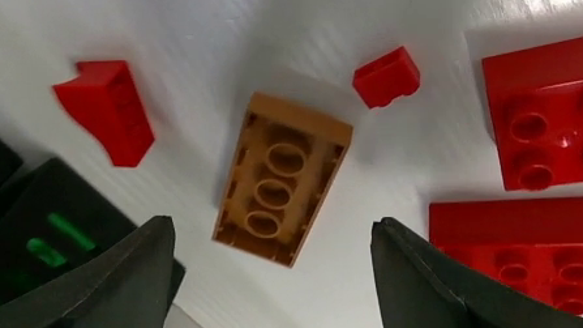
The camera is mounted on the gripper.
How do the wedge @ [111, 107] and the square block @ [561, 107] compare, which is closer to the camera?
the square block
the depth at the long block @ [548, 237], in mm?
148 millimetres
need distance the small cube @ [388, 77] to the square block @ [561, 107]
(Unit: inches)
1.7 inches
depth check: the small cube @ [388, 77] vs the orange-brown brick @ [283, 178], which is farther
the orange-brown brick
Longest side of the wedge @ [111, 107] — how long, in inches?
1.4 inches
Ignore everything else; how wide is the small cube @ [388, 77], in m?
0.012 metres
